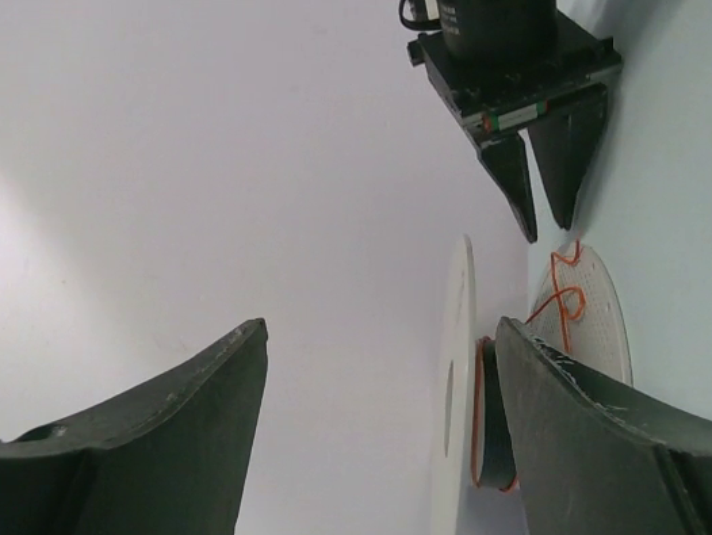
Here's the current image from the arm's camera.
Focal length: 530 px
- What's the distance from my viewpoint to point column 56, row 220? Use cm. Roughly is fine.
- 49 centimeters
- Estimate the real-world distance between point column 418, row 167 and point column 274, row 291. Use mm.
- 170 millimeters
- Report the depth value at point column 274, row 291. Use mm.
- 442 millimeters
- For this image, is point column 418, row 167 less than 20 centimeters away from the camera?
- No
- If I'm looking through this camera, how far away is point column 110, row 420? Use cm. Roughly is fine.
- 8 centimeters
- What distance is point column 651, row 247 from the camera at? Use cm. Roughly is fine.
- 20 centimeters
